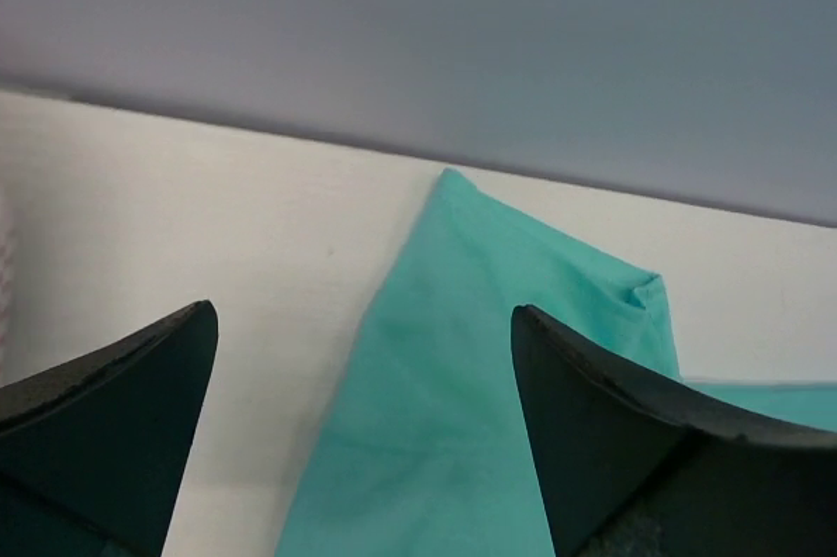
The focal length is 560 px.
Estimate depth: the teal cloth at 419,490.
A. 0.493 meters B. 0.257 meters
B.
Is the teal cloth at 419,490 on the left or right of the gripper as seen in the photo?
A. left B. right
B.
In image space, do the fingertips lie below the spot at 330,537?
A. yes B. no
B.
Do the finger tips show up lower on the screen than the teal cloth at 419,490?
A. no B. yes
A.
